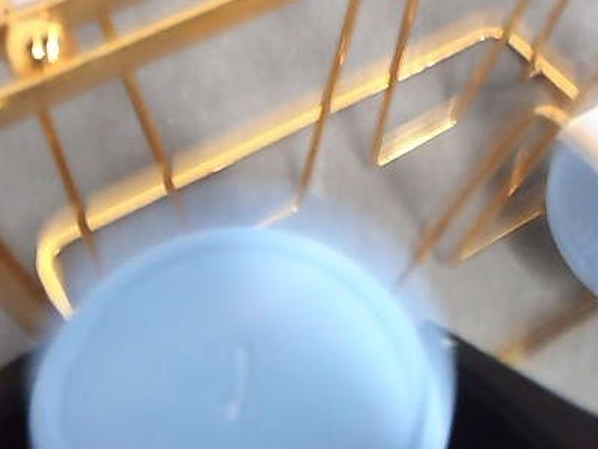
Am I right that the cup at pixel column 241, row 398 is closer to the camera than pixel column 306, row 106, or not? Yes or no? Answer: Yes.
